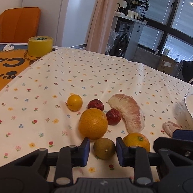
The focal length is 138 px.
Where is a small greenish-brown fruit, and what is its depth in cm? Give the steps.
Position in the image: (104, 148)
Opposite edges: (104, 137), (104, 160)
Apparent span = 160 − 137 = 23 px
Physical span ≈ 2.7 cm
Distance = focal length × physical span ÷ apparent span = 138 × 2.7 ÷ 23 = 16.2 cm
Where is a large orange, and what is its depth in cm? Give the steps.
Position in the image: (93, 123)
Opposite edges: (91, 139), (95, 108)
Apparent span = √((95 − 91)² + (139 − 108)²) = 31 px
Physical span ≈ 4.0 cm
Distance = focal length × physical span ÷ apparent span = 138 × 4.0 ÷ 31 = 17.8 cm
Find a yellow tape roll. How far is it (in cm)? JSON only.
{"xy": [40, 46], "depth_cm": 34.0}
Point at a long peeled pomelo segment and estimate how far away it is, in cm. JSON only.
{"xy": [128, 112], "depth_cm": 22.7}
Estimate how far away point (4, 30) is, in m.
0.705
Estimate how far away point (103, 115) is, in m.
0.177
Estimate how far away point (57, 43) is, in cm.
81.0
